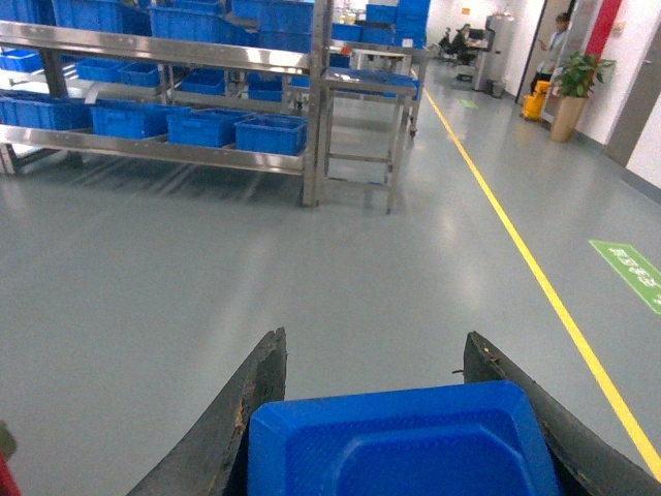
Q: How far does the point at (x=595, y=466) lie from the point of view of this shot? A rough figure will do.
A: About 0.06m.
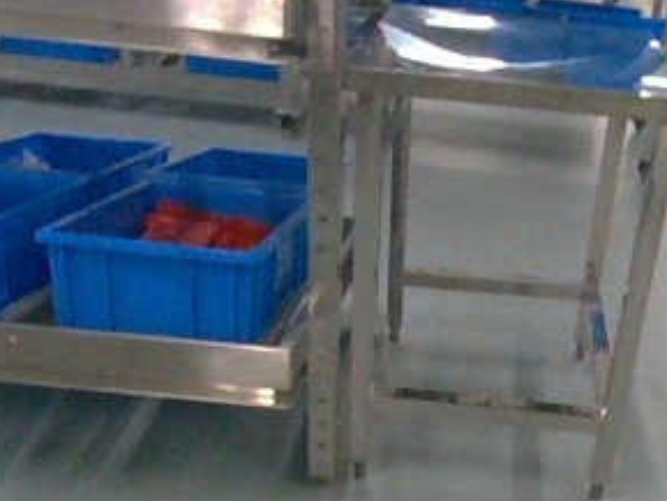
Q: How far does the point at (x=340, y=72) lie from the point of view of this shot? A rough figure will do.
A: About 1.47m.
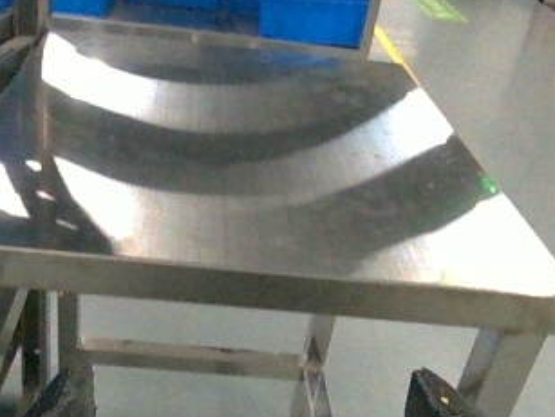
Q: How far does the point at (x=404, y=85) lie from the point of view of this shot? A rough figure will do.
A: About 1.07m.
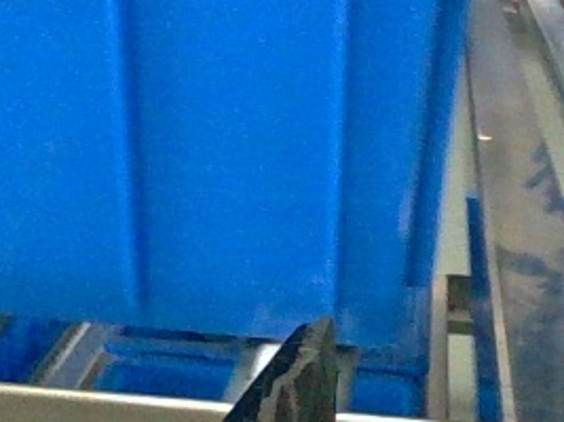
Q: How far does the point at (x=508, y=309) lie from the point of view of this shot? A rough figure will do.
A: About 0.29m.
